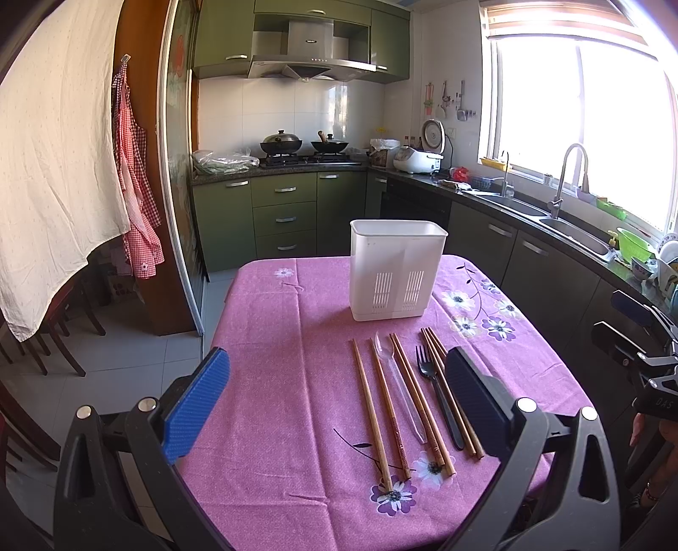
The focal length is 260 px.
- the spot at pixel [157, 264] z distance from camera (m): 1.07
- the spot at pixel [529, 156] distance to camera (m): 1.22
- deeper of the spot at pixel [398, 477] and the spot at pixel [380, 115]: spot at pixel [380, 115]
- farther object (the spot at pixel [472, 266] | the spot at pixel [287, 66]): spot at pixel [287, 66]
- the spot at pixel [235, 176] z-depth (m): 1.55
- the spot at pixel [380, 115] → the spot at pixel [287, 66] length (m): 1.10
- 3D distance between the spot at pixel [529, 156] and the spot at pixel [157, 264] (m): 2.27
